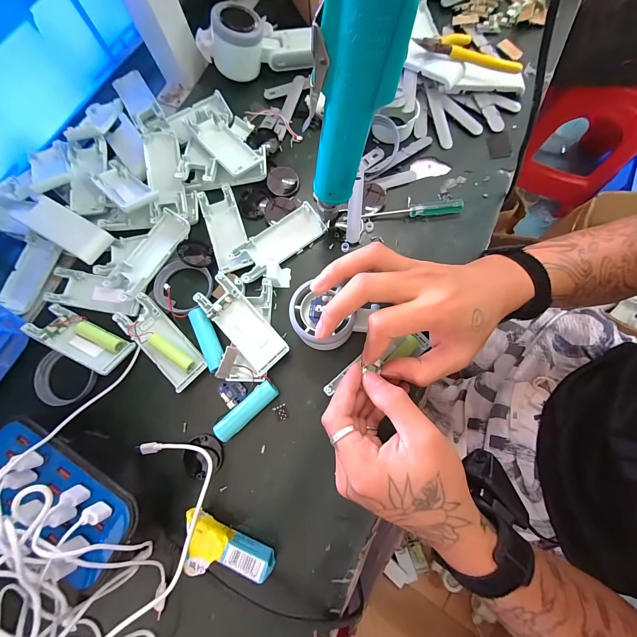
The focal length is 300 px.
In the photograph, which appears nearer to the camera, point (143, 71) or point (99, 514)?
point (99, 514)

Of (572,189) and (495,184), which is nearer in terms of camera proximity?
(495,184)

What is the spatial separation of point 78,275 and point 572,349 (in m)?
0.653

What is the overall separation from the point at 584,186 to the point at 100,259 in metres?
1.359

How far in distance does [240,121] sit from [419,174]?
0.727ft

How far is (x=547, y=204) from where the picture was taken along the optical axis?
43.34 inches

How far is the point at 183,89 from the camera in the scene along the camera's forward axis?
390 millimetres

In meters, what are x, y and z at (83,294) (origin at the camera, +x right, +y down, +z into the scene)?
(-0.255, -0.026, 0.326)

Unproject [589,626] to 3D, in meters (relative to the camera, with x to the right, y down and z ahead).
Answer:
(0.202, 0.230, 0.225)

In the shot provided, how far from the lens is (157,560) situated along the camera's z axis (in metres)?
0.255

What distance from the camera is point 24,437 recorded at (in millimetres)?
245

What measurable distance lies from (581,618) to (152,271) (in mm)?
467

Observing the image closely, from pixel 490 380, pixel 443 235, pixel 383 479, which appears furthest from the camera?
pixel 490 380

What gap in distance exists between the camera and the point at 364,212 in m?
0.328

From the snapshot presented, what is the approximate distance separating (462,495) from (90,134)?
506mm

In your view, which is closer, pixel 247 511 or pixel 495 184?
pixel 247 511

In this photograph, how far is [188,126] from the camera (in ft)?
1.135

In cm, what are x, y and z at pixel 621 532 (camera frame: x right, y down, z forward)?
(31.4, 22.1, 31.1)

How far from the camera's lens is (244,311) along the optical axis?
303 mm

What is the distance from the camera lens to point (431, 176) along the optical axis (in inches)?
13.39

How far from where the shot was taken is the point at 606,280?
297mm

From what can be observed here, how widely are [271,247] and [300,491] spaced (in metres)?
0.241

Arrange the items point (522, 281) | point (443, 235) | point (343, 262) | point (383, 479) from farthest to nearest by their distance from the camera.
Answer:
1. point (443, 235)
2. point (522, 281)
3. point (343, 262)
4. point (383, 479)
